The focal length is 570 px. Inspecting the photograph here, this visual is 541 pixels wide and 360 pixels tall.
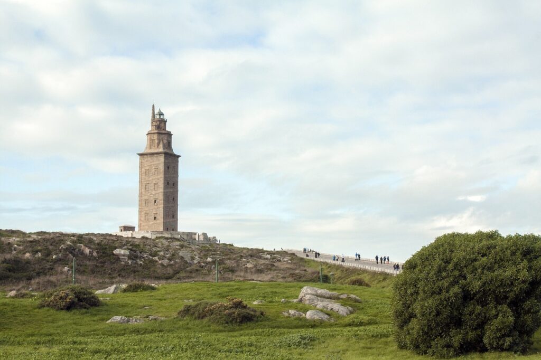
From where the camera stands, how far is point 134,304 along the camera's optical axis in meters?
35.6

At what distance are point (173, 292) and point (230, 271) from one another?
28.0 meters

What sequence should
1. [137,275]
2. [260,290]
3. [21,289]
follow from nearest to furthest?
[260,290], [21,289], [137,275]

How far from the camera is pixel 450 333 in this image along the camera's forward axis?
2372 cm

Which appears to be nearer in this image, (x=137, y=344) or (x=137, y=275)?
(x=137, y=344)

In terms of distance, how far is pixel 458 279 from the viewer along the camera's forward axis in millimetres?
23859

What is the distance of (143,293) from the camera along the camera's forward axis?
4050 cm

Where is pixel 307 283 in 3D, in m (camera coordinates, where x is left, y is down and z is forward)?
(-3.13, 8.85, 48.44)

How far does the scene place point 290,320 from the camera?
31953 mm

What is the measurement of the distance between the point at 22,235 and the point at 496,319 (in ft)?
229

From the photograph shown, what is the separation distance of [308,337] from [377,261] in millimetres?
50407

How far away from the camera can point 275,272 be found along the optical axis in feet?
225

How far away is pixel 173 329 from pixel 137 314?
158 inches

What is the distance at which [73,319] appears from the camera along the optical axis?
3153cm

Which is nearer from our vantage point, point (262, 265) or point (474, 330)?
point (474, 330)

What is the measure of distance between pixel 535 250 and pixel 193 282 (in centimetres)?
3460

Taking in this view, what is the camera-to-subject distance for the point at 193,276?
65188 mm

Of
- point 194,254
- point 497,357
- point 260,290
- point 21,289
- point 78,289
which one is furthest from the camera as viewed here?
point 194,254

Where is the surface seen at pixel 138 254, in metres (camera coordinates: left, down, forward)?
(17.23, 9.77, 74.25)

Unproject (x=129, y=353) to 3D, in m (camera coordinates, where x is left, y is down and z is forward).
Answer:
(6.08, 7.49, 24.52)

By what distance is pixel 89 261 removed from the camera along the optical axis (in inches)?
2694

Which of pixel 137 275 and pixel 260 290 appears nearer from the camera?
pixel 260 290

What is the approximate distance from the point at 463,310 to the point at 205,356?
11033 mm
